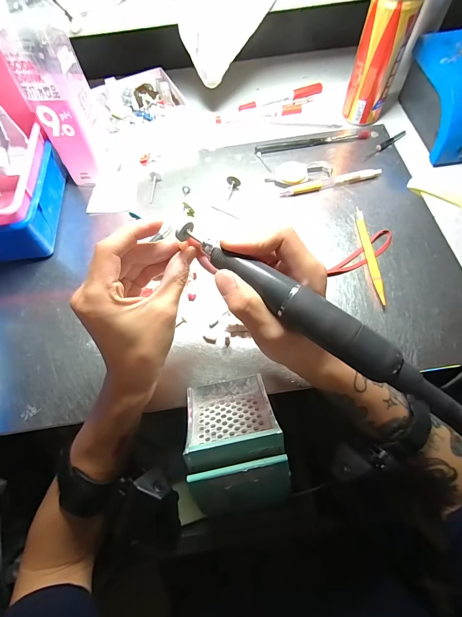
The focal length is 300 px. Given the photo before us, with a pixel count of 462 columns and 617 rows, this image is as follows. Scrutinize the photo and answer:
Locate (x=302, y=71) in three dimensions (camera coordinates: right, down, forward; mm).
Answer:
(125, -413, 530)

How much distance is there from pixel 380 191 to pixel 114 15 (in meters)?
0.40

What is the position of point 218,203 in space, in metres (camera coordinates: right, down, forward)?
(-0.017, -0.139, 0.400)

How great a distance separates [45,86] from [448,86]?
0.47m

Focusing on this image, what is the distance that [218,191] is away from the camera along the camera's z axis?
409 mm

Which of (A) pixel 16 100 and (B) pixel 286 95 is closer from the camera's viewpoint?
(A) pixel 16 100

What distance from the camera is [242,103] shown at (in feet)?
1.61

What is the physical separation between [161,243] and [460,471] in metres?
0.32

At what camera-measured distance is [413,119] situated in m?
0.45

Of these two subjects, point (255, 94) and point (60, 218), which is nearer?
point (60, 218)

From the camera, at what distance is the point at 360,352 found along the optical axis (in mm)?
178

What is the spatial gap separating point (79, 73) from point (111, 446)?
1.301 ft

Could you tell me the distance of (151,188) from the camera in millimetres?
418

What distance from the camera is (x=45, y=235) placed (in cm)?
35.4

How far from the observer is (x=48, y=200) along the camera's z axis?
1.212ft

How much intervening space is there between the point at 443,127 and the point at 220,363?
1.358 feet

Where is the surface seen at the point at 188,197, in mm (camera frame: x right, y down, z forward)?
(-57, -147, 403)

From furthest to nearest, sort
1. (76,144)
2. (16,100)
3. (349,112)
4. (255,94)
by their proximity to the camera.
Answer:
(255,94) > (349,112) > (76,144) > (16,100)

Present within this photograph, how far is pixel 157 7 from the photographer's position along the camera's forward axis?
1.222ft

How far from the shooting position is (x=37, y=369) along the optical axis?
31.5 centimetres

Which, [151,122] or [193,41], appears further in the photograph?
[151,122]

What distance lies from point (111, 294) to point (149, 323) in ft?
0.11

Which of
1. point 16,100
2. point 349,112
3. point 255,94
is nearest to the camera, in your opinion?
point 16,100
